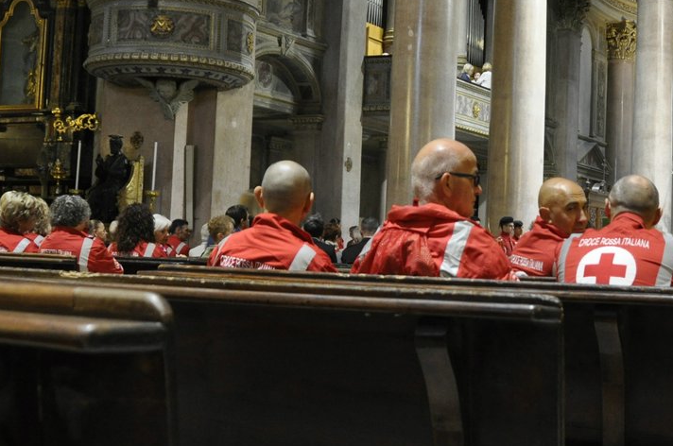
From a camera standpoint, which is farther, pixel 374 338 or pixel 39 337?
pixel 374 338

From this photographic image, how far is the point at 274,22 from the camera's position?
15610 millimetres

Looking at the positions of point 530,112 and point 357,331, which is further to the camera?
point 530,112

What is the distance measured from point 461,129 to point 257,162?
3.66 m

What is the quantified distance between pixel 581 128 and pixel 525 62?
35.6ft

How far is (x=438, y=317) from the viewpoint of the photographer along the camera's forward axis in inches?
84.9

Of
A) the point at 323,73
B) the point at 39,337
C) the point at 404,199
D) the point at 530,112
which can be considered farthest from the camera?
the point at 323,73

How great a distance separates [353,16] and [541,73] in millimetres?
3878

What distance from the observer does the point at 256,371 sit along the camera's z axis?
2672 mm

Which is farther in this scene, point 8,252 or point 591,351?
point 8,252

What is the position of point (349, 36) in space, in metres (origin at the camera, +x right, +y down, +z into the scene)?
(0.22, -3.02, 16.88)

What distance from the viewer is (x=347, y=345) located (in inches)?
98.4

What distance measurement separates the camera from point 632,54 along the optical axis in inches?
1009

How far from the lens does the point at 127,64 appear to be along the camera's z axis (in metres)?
12.5

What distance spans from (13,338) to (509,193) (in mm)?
12805

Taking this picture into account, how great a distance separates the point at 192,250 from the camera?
10711 mm

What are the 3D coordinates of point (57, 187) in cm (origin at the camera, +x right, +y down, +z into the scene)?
(-439, -58, 1740)

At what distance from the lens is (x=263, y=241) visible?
4433mm

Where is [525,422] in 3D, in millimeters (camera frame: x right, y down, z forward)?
(413, 438, 2257)

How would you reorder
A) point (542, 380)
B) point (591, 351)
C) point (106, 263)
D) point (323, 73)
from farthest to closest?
1. point (323, 73)
2. point (106, 263)
3. point (591, 351)
4. point (542, 380)

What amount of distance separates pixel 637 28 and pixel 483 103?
12.2ft

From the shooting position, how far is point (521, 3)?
14.3 meters

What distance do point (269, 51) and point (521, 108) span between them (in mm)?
3874
